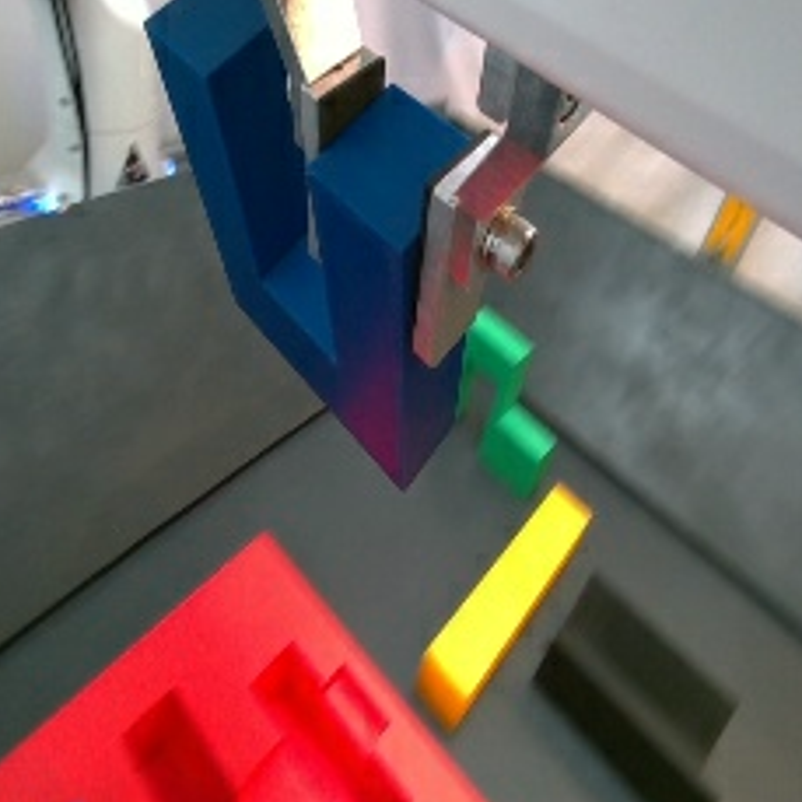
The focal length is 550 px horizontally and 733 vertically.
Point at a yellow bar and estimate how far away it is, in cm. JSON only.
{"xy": [474, 642], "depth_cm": 40.1}
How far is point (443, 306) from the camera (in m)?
0.123
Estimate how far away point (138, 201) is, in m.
0.458
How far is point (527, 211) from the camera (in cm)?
67.8
